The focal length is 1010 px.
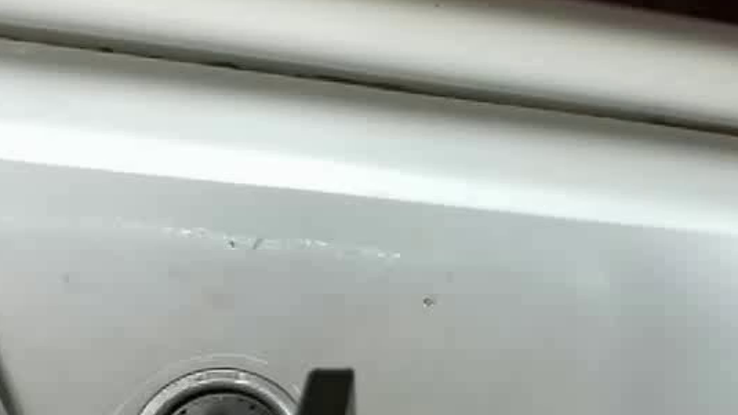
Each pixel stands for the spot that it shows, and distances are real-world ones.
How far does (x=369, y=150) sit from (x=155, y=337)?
10.86 inches

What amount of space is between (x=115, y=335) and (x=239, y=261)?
88 millimetres

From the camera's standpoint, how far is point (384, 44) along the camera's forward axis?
0.410m

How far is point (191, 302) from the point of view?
2.074 ft

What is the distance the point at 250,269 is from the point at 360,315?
7.5 cm

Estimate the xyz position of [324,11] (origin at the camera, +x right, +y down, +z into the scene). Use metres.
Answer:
(-0.017, -0.076, 0.403)

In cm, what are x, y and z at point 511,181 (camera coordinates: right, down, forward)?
(6.1, -1.1, 43.0)

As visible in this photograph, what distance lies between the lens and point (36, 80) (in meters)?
0.385

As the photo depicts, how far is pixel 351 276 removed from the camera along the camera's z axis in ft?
2.098

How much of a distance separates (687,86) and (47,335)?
399 mm

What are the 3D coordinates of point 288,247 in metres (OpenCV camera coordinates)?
(-0.049, 0.025, 0.632)

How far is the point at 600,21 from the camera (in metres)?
0.429

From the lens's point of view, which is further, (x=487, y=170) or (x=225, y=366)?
(x=225, y=366)

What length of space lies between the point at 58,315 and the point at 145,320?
5.0 cm

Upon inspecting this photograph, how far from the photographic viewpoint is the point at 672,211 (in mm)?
460

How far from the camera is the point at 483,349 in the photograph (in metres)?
0.647

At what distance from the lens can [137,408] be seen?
2.095 feet

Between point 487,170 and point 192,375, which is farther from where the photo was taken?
point 192,375

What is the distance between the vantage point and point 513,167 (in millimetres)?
426

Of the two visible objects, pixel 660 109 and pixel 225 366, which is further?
pixel 225 366
